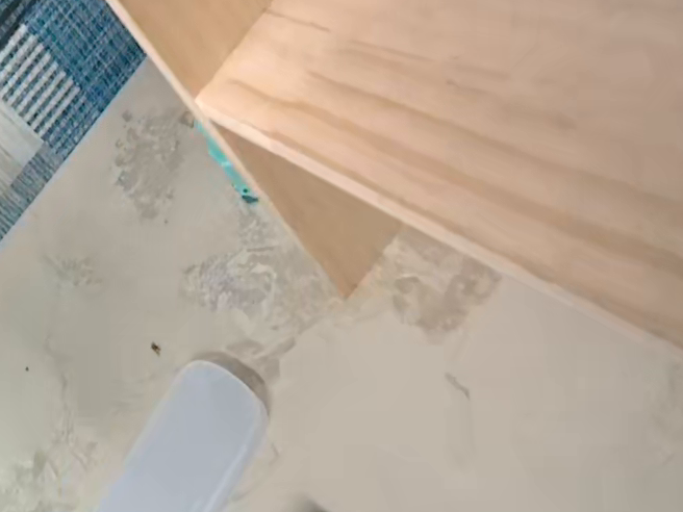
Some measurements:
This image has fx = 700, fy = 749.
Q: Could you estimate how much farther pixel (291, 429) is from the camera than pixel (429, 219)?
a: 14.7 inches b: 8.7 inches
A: b: 8.7 inches
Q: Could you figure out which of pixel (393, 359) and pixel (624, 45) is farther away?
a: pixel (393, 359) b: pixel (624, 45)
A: a: pixel (393, 359)
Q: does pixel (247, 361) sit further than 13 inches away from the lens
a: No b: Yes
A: b: Yes
